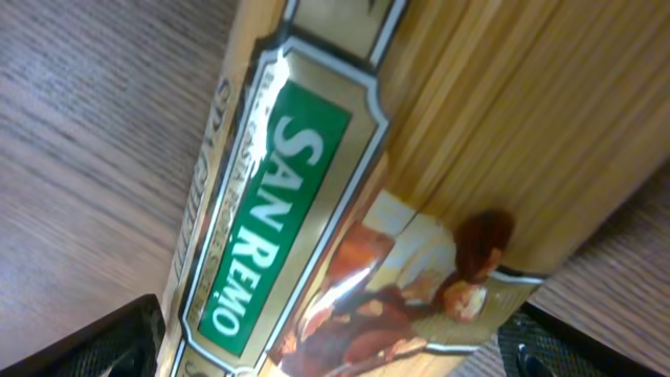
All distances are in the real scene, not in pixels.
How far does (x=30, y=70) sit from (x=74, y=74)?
0.014 m

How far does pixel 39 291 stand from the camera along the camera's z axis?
0.458ft

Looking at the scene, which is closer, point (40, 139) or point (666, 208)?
point (666, 208)

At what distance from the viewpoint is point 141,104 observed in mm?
97

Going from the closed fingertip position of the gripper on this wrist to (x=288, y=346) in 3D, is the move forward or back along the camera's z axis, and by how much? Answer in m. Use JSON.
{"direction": "back", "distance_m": 0.017}

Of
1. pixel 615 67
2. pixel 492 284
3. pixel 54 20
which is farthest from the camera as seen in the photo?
pixel 54 20

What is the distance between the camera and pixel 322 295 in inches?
2.75

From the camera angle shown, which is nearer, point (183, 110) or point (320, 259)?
point (320, 259)

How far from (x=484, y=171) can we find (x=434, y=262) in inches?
0.78

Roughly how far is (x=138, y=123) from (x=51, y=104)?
2.9cm

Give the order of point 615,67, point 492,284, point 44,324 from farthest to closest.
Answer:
point 44,324 → point 492,284 → point 615,67

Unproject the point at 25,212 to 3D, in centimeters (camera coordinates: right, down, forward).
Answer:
(-11.1, 0.9, 12.2)

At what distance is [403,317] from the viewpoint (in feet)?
0.236

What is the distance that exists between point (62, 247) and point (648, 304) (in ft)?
0.639

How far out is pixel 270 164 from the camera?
0.063 m

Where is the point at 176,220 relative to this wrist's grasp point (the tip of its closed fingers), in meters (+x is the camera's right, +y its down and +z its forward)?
(-0.051, -0.024, 0.017)

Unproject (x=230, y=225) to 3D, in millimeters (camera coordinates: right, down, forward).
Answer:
(-21, 8, 71)

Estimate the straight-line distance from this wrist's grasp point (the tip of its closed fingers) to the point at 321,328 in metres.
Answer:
0.021

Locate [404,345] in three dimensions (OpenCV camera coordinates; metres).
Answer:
(0.016, 0.035, 0.076)

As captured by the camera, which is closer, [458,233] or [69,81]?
[458,233]

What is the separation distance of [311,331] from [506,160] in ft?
0.173

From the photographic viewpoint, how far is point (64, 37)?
9.3 centimetres

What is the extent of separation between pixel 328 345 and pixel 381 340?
0.039 ft

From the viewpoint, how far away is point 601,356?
2.45 inches

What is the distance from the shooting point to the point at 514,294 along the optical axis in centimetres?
7.1

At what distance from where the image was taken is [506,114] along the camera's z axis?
5.2cm

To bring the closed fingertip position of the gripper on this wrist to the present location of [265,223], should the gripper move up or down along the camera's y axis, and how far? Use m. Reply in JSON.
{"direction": "up", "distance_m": 0.028}
